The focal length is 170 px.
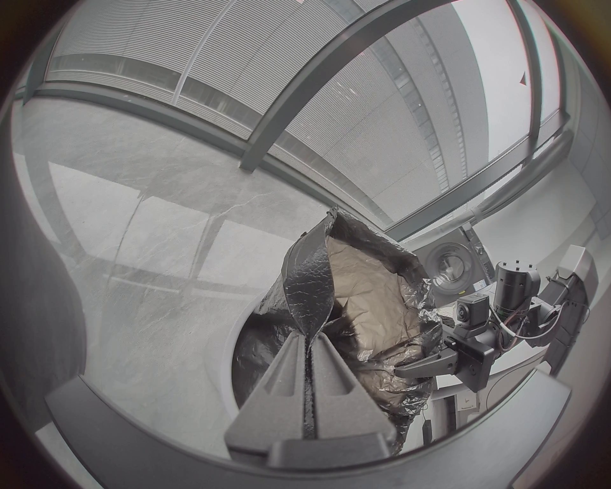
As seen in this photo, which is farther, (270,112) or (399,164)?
(399,164)

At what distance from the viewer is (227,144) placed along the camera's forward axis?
0.60 metres

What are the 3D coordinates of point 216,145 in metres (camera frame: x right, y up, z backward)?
(-0.380, 0.423, -0.584)

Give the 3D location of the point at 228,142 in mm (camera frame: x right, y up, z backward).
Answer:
(-329, 435, -592)

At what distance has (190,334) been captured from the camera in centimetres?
28.5

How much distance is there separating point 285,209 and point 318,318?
68.3 centimetres

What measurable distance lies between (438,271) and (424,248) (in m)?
0.27

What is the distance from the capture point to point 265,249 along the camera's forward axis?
0.54 metres

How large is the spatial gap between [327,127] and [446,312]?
64.33 inches

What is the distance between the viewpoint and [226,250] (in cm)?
43.9

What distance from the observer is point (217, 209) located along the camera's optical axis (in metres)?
0.47

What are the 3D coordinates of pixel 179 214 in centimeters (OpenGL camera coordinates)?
(-34.3, 8.3, -38.0)

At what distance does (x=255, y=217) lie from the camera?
0.57 meters

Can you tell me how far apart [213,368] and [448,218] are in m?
2.06

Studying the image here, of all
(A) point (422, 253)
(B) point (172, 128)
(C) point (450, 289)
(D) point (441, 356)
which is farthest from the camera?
(A) point (422, 253)

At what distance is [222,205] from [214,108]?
449mm

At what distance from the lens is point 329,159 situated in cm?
82.0

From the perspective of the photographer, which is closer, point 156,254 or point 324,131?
point 156,254

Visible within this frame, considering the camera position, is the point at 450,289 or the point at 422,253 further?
the point at 422,253

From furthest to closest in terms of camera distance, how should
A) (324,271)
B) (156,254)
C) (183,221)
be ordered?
(183,221) → (156,254) → (324,271)

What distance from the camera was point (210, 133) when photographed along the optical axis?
537 millimetres

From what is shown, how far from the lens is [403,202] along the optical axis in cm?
125.5

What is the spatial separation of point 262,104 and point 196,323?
0.80m
